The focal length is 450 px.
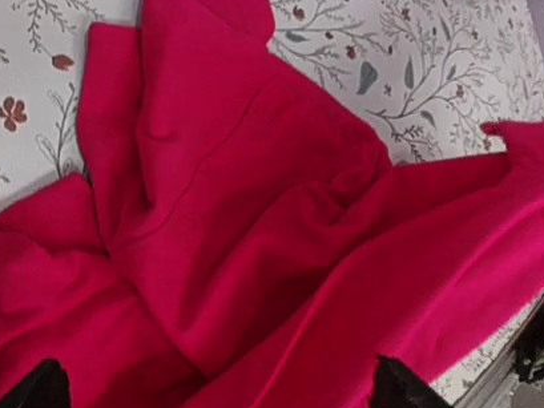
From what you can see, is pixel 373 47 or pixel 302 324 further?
pixel 373 47

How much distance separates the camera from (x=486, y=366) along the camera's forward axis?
0.49 m

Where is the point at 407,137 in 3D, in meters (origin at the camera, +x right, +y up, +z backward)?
(0.119, 0.056, -0.381)

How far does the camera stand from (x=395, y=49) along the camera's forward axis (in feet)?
1.23

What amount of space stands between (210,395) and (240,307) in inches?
2.04

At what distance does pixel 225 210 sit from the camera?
0.26m

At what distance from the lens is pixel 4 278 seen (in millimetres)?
178

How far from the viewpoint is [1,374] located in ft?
0.57

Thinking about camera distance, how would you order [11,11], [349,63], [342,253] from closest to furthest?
[11,11] → [342,253] → [349,63]

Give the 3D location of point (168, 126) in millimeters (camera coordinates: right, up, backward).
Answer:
(-53, 39, -226)

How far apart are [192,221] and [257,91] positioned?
9.3cm

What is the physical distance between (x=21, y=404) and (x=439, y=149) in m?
0.41

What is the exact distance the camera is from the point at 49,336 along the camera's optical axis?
0.19 m

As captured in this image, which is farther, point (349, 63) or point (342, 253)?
point (349, 63)

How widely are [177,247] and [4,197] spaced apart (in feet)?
0.30

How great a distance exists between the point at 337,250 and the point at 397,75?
18.9 centimetres

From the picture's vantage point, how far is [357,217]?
281mm

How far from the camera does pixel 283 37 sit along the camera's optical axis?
0.30m

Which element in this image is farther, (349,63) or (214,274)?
(349,63)

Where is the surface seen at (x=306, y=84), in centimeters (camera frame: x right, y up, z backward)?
(2.5, 8.2, -30.4)

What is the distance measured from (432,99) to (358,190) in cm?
15.5

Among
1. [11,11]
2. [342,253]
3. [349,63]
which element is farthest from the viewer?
[349,63]

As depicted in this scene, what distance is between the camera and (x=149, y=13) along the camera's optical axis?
229 millimetres
